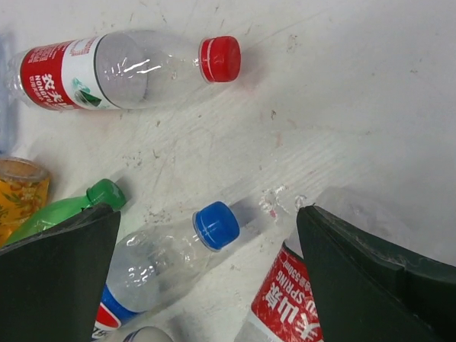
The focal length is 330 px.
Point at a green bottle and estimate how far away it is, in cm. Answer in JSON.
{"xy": [104, 192], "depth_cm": 28.6}
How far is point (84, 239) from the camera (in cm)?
11.1
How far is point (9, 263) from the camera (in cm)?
7.8
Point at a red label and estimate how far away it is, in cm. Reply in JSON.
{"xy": [41, 65], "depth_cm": 27.7}
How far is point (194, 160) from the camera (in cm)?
27.9
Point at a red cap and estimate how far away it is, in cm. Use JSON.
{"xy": [219, 48], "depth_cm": 22.5}
